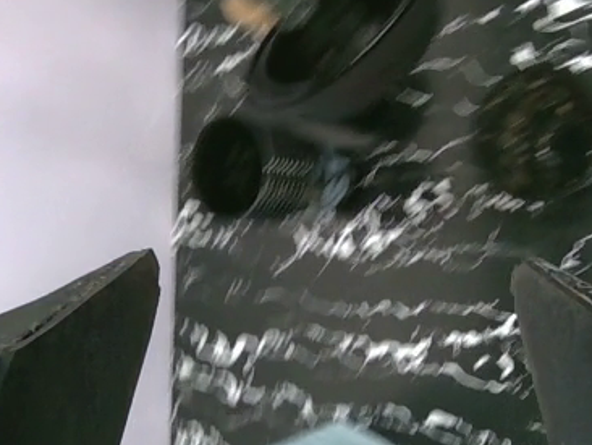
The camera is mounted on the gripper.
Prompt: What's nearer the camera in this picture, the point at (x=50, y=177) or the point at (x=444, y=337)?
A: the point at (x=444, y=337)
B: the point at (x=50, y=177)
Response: A

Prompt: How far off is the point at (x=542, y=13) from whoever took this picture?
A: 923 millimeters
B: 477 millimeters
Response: B

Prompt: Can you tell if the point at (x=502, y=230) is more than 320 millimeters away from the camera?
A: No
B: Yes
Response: B

